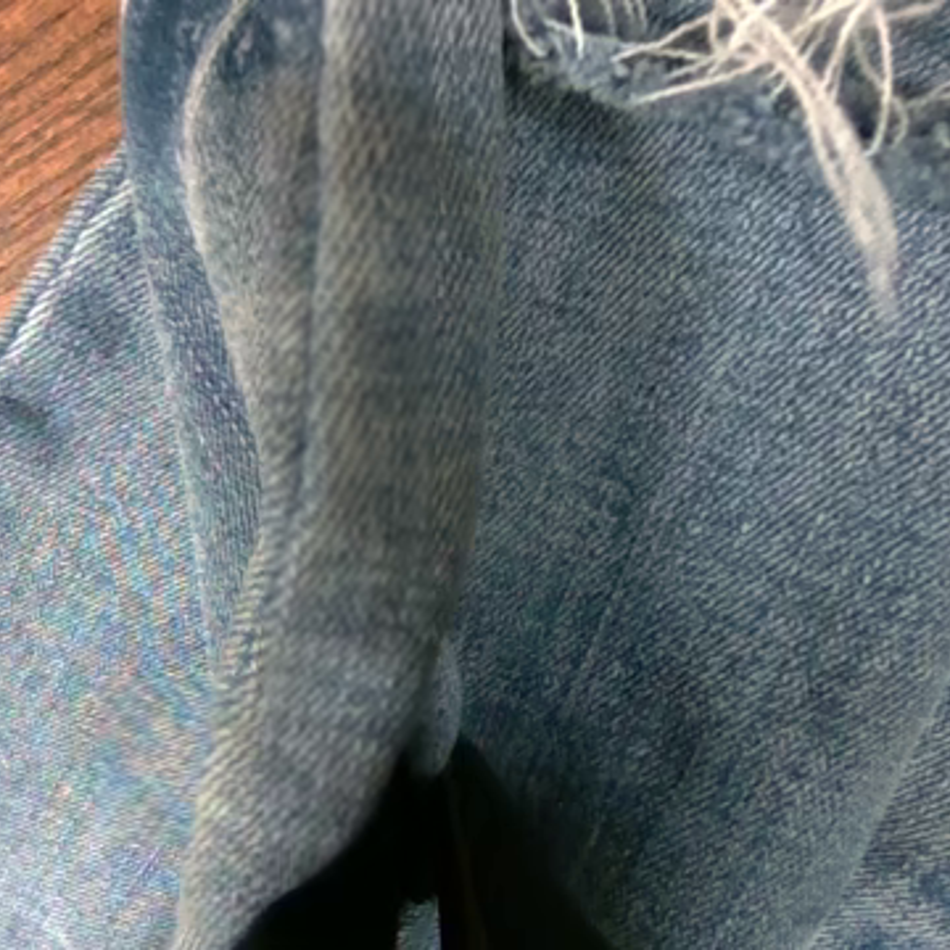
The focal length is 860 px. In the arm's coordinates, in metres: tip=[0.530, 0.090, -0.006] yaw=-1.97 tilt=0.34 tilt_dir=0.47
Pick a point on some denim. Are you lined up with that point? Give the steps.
Denim: pixel (452, 436)
Where the gripper would land: (430, 771)
Offset right in the image ~ 0.002 m
Offset up in the image ~ 0.039 m
Image right, in the arm's axes = (cos(yaw), sin(yaw)) = (cos(-1.97), sin(-1.97)) = (-0.389, -0.921)
Image up, in the arm's axes = (-sin(yaw), cos(yaw)) = (0.921, -0.389)
Move = offset right * image right + offset up * image up = 0.002 * (-0.389, -0.921) + 0.039 * (0.921, -0.389) = (0.035, -0.017) m
New position = tip + move = (0.530, 0.090) + (0.035, -0.017) = (0.565, 0.073) m
Distance to move = sqrt(0.035**2 + (-0.017)**2) = 0.039 m
Lined up (within 0.02 m)? 0.039 >= 0.02, so no
